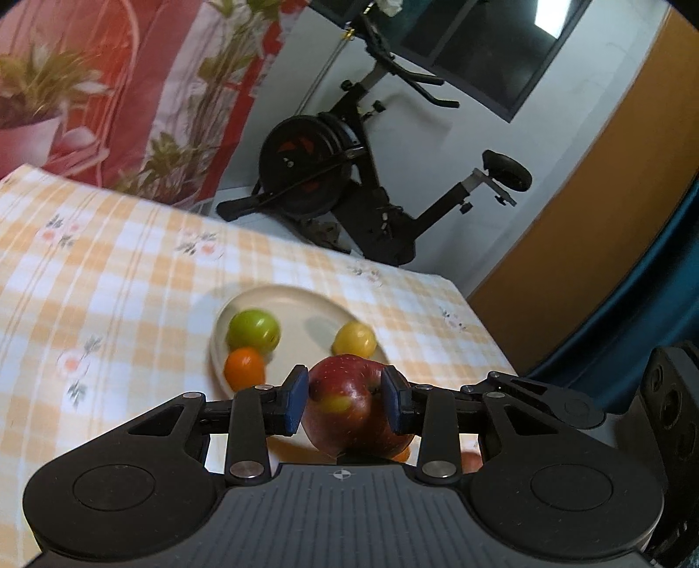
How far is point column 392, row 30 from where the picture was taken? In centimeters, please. The distance from the camera to point column 392, row 30 is 129.0 cm.
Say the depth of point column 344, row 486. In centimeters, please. Point column 344, row 486 lies at roughly 5.7 cm from the camera.
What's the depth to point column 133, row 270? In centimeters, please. Point column 133, row 270 appears at a camera distance of 30.1 cm.
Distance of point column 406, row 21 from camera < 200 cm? Yes
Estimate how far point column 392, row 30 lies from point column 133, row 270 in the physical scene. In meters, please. The distance separating point column 133, row 270 and point column 392, row 30 is roughly 1.762 m.
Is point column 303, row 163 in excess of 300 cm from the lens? No
